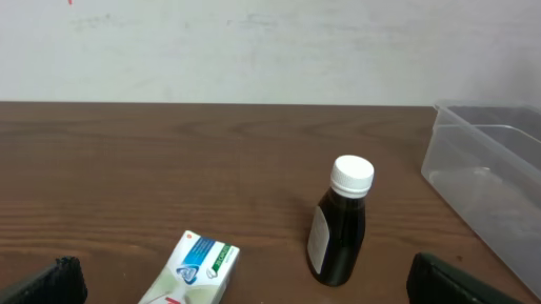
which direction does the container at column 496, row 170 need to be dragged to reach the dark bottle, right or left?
left

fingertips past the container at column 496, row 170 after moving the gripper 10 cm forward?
no

